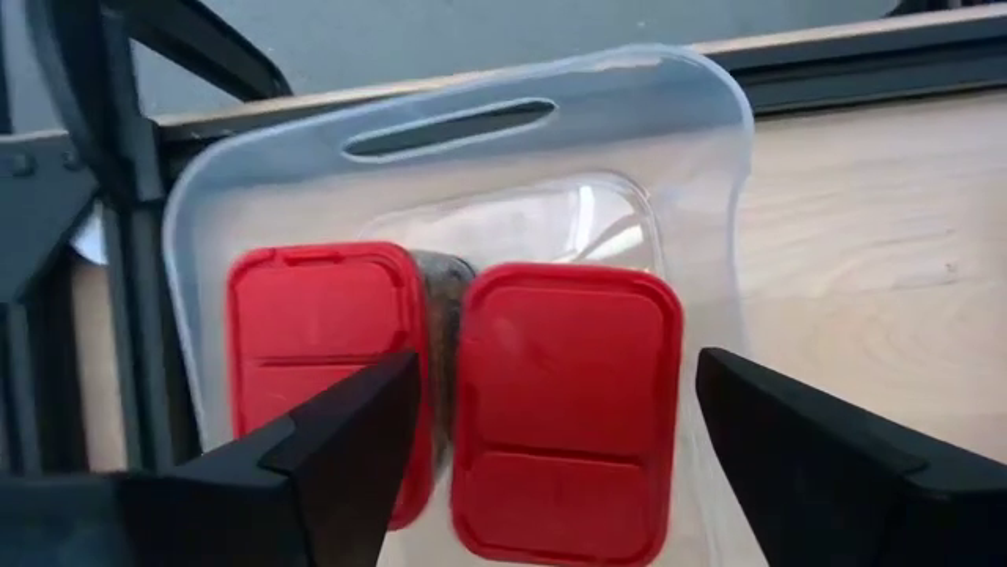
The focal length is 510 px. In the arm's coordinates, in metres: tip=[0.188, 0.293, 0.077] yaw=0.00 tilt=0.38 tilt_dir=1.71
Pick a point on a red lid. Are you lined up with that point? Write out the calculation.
Red lid: at (571, 328)
Spot straight below the gripper: (555, 377)
Gap right in the picture ≈ 0.004 m
Gap up in the picture ≈ 0.010 m
Picture right, in the arm's axes = (cos(yaw), sin(yaw)) = (cos(0.00), sin(0.00)) = (1.000, 0.000)
Picture up, in the arm's axes = (-sin(yaw), cos(yaw)) = (0.000, 1.000)
Move = gap right · picture right + gap up · picture up = 0.004 · (1.000, 0.000) + 0.010 · (0.000, 1.000) = (0.004, 0.010) m
Target = tip + move = (0.188, 0.293) + (0.004, 0.010) = (0.192, 0.303) m
Length of the move = √(0.004² + 0.010²) = 0.011 m
Lined up (within 0.02 m)? 0.011 < 0.02, so yes
